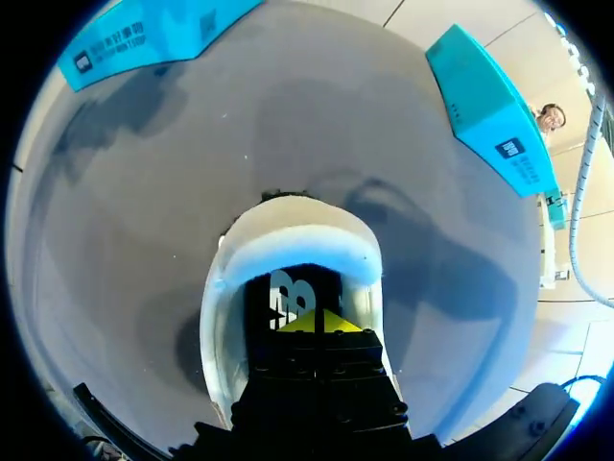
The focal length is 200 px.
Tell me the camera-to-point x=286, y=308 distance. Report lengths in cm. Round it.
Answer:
12
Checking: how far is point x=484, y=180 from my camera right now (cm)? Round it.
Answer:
27
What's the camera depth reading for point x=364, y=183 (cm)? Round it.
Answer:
19
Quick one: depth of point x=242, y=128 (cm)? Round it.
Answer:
16
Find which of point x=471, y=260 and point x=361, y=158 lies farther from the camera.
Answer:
point x=471, y=260
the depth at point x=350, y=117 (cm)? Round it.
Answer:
19
